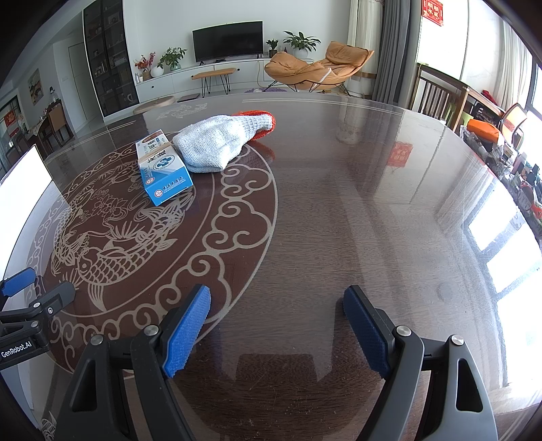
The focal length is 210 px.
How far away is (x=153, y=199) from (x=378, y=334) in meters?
0.186

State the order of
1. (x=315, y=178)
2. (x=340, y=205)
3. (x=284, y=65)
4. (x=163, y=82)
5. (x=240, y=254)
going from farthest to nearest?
1. (x=163, y=82)
2. (x=284, y=65)
3. (x=315, y=178)
4. (x=340, y=205)
5. (x=240, y=254)

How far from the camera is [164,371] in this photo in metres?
0.053

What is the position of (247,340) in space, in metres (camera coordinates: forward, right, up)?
(0.106, -0.015, -0.061)

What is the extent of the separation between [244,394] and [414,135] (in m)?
0.422

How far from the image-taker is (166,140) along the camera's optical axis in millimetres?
202

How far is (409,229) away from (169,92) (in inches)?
123.23

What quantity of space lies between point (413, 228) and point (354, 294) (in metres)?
0.102

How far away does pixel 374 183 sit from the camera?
0.190 metres

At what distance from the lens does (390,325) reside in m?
0.076

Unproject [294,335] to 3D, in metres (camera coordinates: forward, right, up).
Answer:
(0.108, 0.012, -0.059)

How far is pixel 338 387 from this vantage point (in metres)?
0.087

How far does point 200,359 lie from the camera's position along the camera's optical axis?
0.321ft

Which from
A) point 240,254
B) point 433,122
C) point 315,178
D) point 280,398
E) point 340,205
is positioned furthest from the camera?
point 433,122

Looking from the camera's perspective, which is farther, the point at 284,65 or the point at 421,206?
the point at 284,65

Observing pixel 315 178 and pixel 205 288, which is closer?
pixel 205 288

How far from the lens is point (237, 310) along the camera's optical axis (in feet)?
0.384

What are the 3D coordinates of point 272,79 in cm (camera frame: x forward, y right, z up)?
(208.6, -2.1, 189.6)

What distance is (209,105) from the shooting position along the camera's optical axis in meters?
0.349

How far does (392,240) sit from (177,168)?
0.188 m

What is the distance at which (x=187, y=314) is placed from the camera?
84 millimetres

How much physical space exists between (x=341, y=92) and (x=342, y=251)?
258.5 centimetres

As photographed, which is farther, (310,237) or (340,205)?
(340,205)
